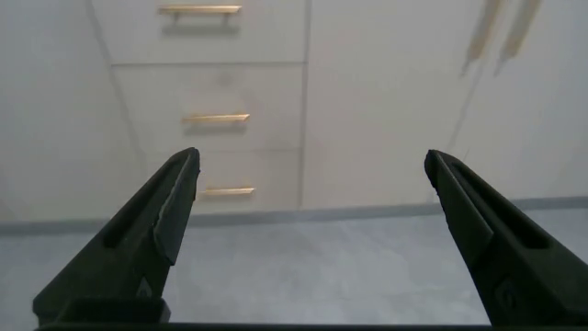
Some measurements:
Which is more close to camera, the spot at pixel [297, 88] or the spot at pixel [514, 178]? Answer in a sentence. -> The spot at pixel [297, 88] is in front.
the spot at pixel [299, 281] further from lens than the spot at pixel [310, 49]
Answer yes or no. -> Yes.
Depth estimate for the spot at pixel [424, 210], please. In meters, please. Tell me briefly. -> About 1.057 metres.
Tell me the distance between the camera and the spot at pixel [467, 141]. In meters, please. Answer in a sentence. -> It's 0.832 metres away.
What's the distance from my viewpoint to the spot at pixel [160, 116]? In meters, please. Answer in a sentence. -> Its depth is about 0.682 metres.
